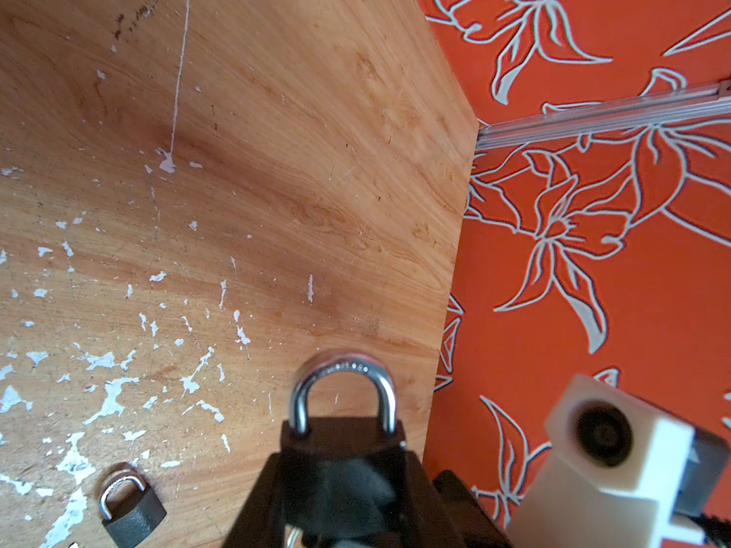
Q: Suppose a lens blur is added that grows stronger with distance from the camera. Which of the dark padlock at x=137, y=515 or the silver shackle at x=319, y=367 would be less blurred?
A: the silver shackle
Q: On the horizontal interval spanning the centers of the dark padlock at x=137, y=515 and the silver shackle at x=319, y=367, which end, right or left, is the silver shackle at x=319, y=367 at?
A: right
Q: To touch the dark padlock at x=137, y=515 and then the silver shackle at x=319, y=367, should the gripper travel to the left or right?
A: right
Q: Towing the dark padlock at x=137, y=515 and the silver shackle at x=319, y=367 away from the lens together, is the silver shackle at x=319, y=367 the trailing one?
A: yes
